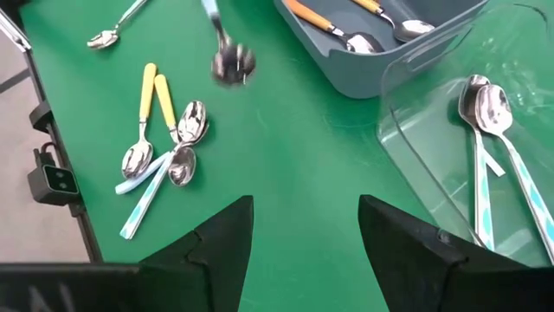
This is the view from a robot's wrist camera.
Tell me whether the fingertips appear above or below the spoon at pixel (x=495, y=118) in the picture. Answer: Below
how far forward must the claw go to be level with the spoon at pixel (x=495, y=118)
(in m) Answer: 0.214 meters
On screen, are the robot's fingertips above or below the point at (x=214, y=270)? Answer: Above
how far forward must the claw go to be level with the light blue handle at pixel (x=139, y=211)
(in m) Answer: 0.216 meters
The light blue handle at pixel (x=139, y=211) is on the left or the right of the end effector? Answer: Left
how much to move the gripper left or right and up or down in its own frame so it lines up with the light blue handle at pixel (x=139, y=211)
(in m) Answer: 0.189 meters left, 0.137 meters down
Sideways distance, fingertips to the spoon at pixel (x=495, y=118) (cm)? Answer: 23.5 centimeters right
